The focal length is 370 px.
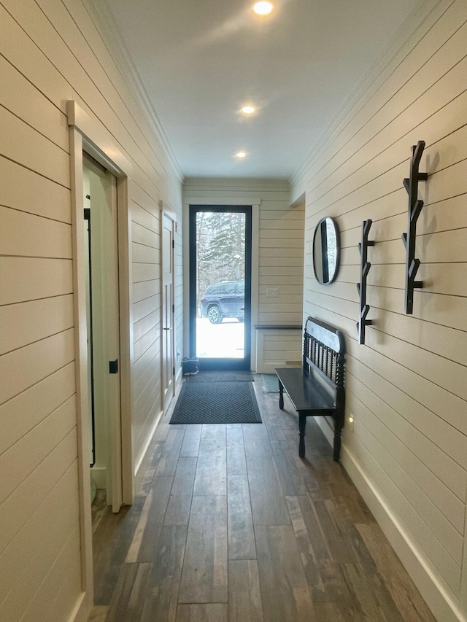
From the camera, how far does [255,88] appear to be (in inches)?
98.4

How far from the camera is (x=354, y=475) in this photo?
2588mm

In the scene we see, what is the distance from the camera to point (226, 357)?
5543 mm

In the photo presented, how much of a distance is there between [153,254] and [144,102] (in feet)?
3.67

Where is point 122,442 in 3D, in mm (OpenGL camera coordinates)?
(-695, -831, -2338)

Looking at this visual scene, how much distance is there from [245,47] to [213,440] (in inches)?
114

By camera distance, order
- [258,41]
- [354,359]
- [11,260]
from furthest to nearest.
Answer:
[354,359], [258,41], [11,260]

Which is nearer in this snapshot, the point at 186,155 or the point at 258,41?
the point at 258,41

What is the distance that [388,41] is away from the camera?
1.98 m

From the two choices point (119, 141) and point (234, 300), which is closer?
point (119, 141)

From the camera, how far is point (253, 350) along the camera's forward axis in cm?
546

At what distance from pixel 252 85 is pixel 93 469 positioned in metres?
2.79

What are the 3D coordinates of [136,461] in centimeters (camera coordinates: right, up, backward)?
(-68, -104, -258)

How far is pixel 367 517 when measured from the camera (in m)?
2.25

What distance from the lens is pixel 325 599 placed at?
169 centimetres

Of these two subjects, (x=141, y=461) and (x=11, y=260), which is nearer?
(x=11, y=260)

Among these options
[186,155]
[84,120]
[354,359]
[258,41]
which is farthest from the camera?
[186,155]

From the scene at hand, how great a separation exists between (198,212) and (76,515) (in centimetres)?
444

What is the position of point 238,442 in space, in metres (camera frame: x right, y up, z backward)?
(0.05, -1.15, -3.24)

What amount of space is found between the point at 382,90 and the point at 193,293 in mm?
3722

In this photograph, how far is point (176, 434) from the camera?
338cm

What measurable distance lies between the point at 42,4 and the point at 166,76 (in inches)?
51.7

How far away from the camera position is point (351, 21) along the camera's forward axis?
5.96ft
